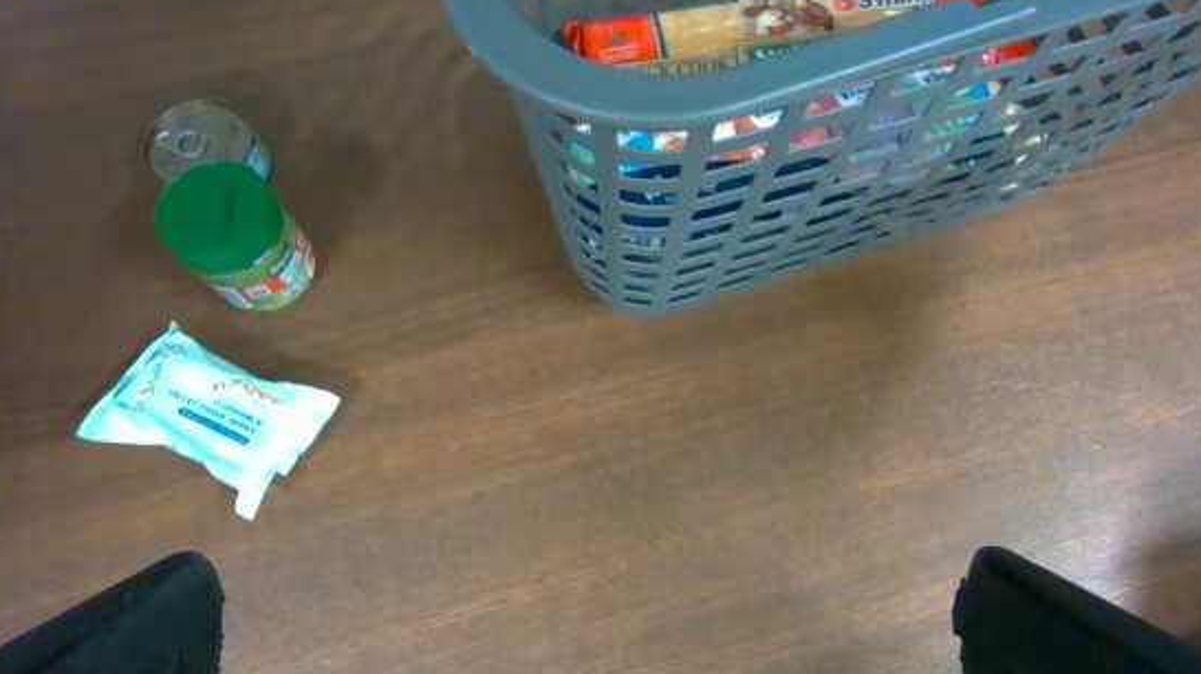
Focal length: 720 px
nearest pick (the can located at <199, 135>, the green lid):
green lid
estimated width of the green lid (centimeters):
6.4
